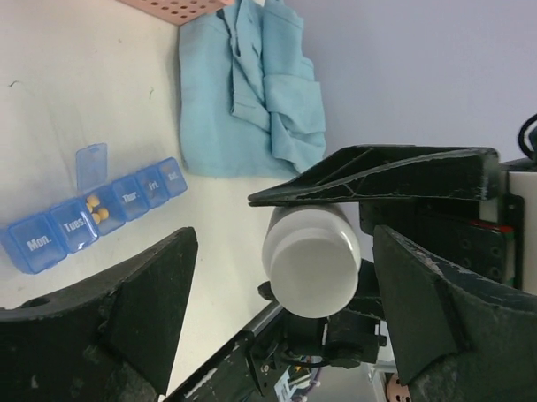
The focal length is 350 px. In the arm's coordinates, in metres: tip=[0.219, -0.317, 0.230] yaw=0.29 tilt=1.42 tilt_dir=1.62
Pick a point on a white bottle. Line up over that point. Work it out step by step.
White bottle: pixel (311, 260)
Spot straight below the gripper: (32, 278)
Gap right in the image ≈ 0.010 m
Gap up in the image ≈ -0.010 m (as if seen from straight overhead; perspective puts the point's pixel above the landing spot)
Image right, in the arm's axes = (cos(yaw), sin(yaw)) = (cos(0.29), sin(0.29)) = (0.958, 0.286)
Image up, in the arm's axes = (-sin(yaw), cos(yaw)) = (-0.286, 0.958)
Move = gap right × image right + gap up × image up = 0.010 × (0.958, 0.286) + (-0.010) × (-0.286, 0.958) = (0.012, -0.007) m
Target = tip + move = (0.219, -0.317) + (0.012, -0.007) = (0.231, -0.324) m
Length of the move = √(0.012² + (-0.007)²) = 0.014 m
Lined up to begin with (within 0.02 m)? 0.014 < 0.02, so yes
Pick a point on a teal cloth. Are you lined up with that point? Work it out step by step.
Teal cloth: pixel (252, 112)
Spot straight below the gripper: (32, 278)
Gap right in the image ≈ 0.222 m
Gap up in the image ≈ 0.276 m
Image right, in the arm's axes = (cos(yaw), sin(yaw)) = (cos(0.29), sin(0.29)) = (0.958, 0.286)
Image up, in the arm's axes = (-sin(yaw), cos(yaw)) = (-0.286, 0.958)
Move = gap right × image right + gap up × image up = 0.222 × (0.958, 0.286) + 0.276 × (-0.286, 0.958) = (0.134, 0.328) m
Target = tip + move = (0.219, -0.317) + (0.134, 0.328) = (0.353, 0.011) m
Length of the move = √(0.134² + 0.328²) = 0.354 m
Lined up (within 0.02 m)? 0.354 ≥ 0.02, so no
